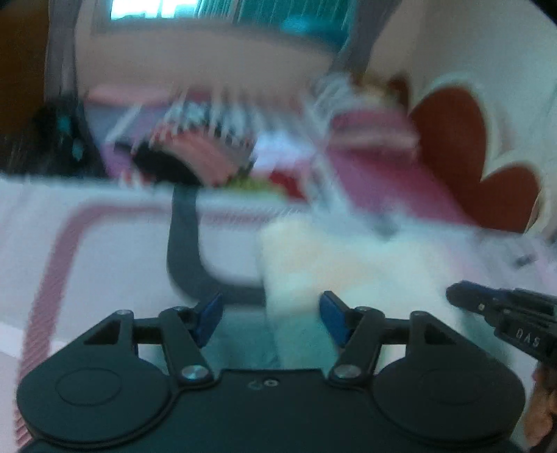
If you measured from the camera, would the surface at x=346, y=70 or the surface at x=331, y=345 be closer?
The surface at x=331, y=345
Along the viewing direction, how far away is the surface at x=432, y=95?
1.12 m
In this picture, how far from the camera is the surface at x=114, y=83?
1.14 m
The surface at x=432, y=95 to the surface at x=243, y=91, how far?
1.19 m
